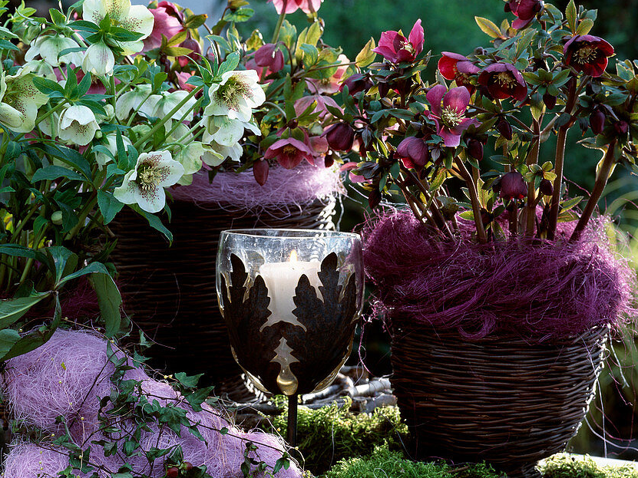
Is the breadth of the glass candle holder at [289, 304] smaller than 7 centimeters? No.
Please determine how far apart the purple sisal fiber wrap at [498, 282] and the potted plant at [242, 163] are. The Euclidean distance from the purple sisal fiber wrap at [498, 282] to the potted plant at [242, 163] measures 31.7 centimeters.
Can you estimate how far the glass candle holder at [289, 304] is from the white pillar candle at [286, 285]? The straight-line distance between the white pillar candle at [286, 285] and the glass candle holder at [289, 304] is 1.8 centimeters.
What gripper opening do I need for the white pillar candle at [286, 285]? The white pillar candle at [286, 285] measures 5.9 centimeters across.
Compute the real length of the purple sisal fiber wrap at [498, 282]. Taking its longest dimension, the purple sisal fiber wrap at [498, 282] measures about 25.9 centimeters.
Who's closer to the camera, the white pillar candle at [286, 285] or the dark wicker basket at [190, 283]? Weighing the white pillar candle at [286, 285] against the dark wicker basket at [190, 283] for camera distance, the nearer is the white pillar candle.
